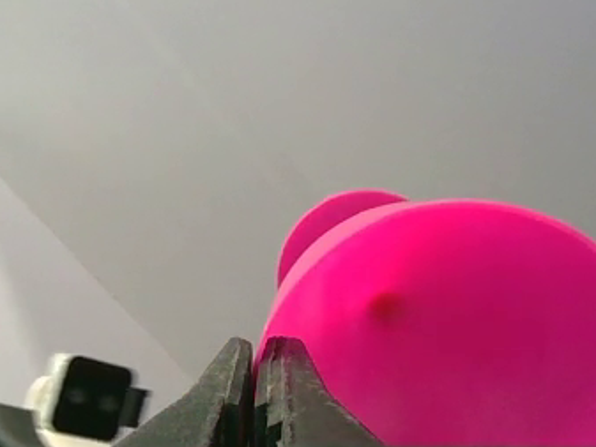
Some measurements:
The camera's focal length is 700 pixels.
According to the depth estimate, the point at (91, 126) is 0.97 metres from the camera.
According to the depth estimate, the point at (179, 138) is 0.92 metres from the camera.
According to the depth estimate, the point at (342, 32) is 0.76 metres from the camera.
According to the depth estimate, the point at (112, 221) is 1.04 metres from the camera.
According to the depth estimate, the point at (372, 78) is 0.77 metres from the camera.
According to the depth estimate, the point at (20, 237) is 1.05 metres from the camera.
